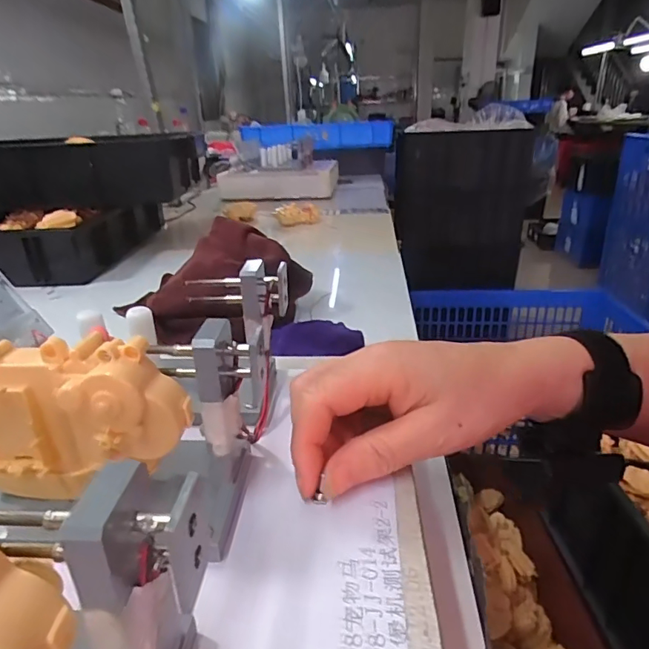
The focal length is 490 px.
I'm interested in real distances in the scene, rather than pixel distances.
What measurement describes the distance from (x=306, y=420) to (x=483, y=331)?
5.099 feet

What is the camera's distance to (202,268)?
557 mm

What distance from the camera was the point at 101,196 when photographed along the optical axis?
866 millimetres

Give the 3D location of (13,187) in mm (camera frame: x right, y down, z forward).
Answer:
(-533, -235, 839)

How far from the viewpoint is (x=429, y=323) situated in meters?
1.681

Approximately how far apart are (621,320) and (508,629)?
1.222 metres

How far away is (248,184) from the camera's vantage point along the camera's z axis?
4.370ft

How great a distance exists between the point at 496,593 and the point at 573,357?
29.32 inches

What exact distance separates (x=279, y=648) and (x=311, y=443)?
8.4 cm

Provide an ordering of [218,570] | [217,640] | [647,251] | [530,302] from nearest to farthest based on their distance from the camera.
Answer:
[217,640] < [218,570] < [530,302] < [647,251]

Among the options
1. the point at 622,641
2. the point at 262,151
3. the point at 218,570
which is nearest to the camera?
the point at 218,570

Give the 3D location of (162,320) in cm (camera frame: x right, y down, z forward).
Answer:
(-18.7, -0.5, 56.4)

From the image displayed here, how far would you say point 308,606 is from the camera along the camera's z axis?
18.0 centimetres

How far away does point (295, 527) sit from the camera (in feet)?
0.708

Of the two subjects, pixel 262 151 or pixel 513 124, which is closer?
pixel 262 151

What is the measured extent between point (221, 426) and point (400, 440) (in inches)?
3.30

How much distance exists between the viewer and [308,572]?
19.4cm

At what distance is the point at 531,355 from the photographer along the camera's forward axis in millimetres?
255

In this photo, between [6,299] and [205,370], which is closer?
[205,370]

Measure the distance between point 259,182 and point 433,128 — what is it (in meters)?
0.997

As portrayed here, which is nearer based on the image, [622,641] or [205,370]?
[205,370]

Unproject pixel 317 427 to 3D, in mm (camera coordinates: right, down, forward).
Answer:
(-3, 48, 230)

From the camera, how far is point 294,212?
1.074 m
